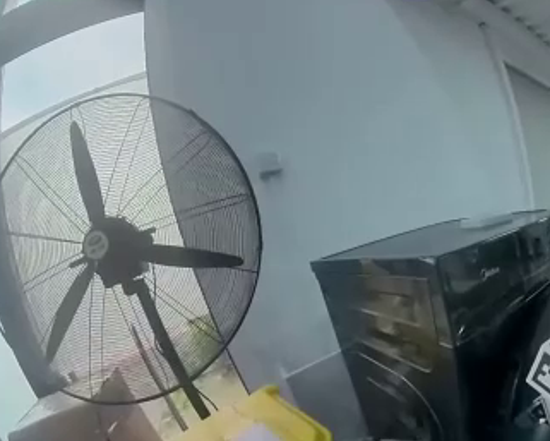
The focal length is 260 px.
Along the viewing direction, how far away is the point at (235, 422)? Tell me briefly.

Around 53 cm.

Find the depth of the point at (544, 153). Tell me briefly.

Around 194 cm.

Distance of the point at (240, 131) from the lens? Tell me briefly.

About 114 cm from the camera.

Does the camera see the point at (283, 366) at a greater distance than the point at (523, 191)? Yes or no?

no

